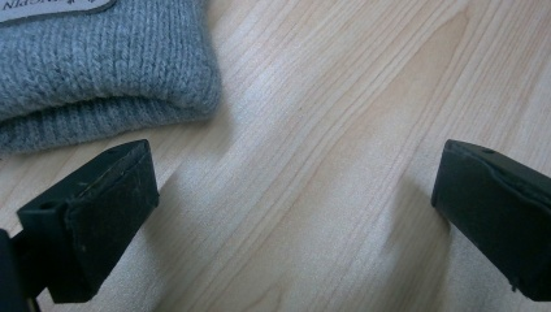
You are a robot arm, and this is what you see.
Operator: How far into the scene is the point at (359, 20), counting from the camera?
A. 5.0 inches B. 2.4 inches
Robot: A
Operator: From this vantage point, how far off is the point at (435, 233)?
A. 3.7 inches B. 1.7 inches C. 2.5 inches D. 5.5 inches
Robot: A
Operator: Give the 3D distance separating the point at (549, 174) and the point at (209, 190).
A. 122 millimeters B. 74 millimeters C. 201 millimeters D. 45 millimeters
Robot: A
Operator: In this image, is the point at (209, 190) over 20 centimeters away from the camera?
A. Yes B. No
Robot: B
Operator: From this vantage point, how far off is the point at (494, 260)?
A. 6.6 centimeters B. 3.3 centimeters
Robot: A
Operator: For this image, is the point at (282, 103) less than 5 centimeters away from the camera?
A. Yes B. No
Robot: B
